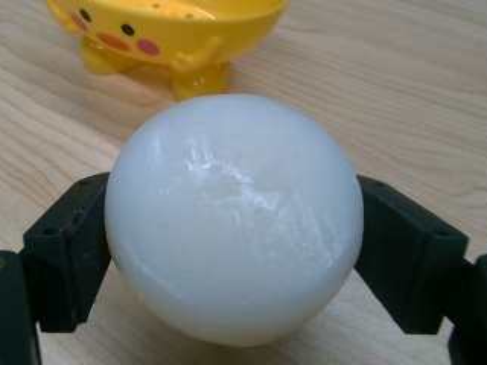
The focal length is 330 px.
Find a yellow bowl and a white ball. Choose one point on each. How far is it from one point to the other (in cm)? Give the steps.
Yellow bowl: pixel (186, 34), depth: about 13.2 cm
White ball: pixel (233, 201), depth: about 7.3 cm
Difference in the image plane: about 6.5 cm
Depth difference = 13.2 - 7.3 = 5.9 cm
Total distance = sqrt(difference in the image plane^2 + depth difference^2) = sqrt(6.5^2 + 5.9^2) = 8.8 cm
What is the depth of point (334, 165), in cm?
8.0
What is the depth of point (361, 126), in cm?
16.8
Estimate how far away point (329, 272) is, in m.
0.070
